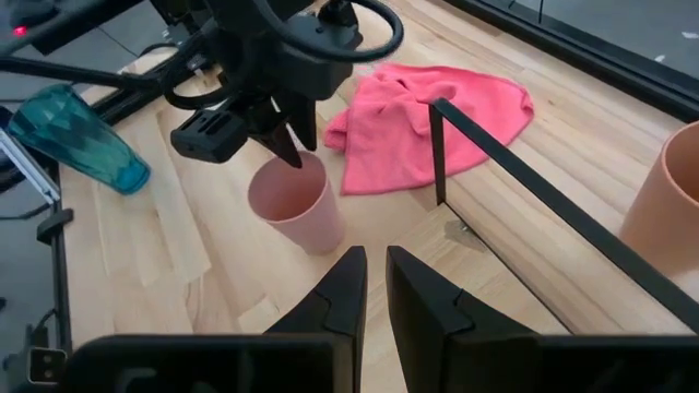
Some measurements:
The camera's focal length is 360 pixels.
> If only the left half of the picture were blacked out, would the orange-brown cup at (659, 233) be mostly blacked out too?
no
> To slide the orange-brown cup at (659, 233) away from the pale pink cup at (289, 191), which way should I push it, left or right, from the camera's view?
right
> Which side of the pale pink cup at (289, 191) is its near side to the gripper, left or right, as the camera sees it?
right
